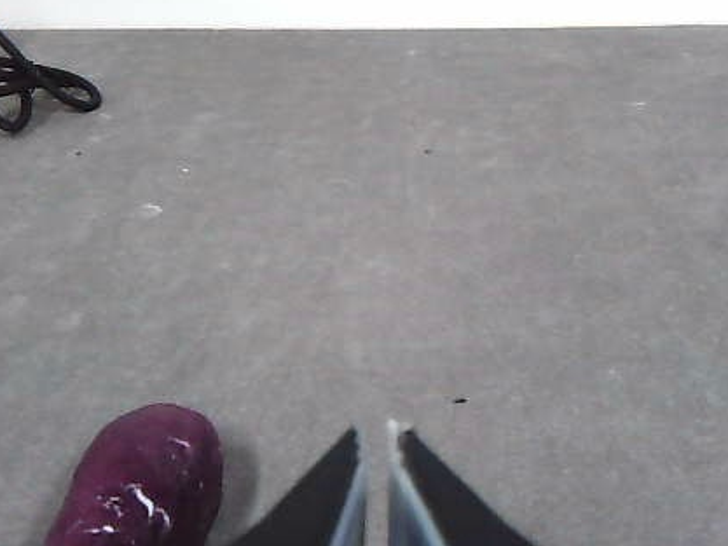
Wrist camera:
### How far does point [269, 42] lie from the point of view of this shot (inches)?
approx. 28.6in

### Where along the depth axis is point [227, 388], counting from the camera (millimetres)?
approx. 325mm

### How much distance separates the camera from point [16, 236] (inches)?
approx. 17.0in

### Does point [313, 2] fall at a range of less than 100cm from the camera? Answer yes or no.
yes

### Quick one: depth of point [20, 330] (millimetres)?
approx. 360mm

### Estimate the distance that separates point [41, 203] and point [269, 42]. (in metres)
approx. 0.329m

